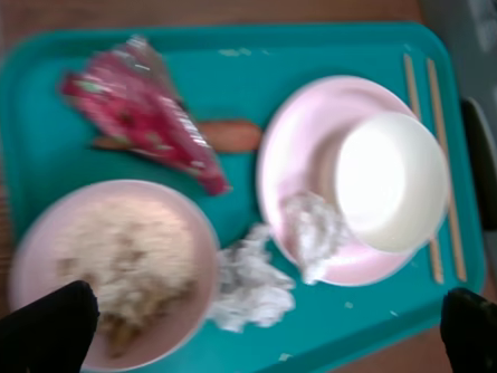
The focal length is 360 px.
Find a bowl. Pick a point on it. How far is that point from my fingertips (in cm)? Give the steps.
Where the fingertips would meet: pixel (266, 301), depth ≈ 9.5 cm
Bowl: pixel (392, 175), depth ≈ 36.0 cm
Forward = object depth − fingertip depth = 36.0 − 9.5 = 26.5 cm
Right of the fingertips ≈ 12.2 cm
Down from the fingertips ≈ -3.1 cm
Distance = √(forward² + right² + down²) = √(26.5² + 12.2² + (-3.1)²) = 29.3 cm
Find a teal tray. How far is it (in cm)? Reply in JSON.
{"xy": [240, 66], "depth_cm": 31.2}
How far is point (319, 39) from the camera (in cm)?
33.5
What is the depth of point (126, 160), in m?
0.274
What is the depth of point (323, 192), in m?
0.299
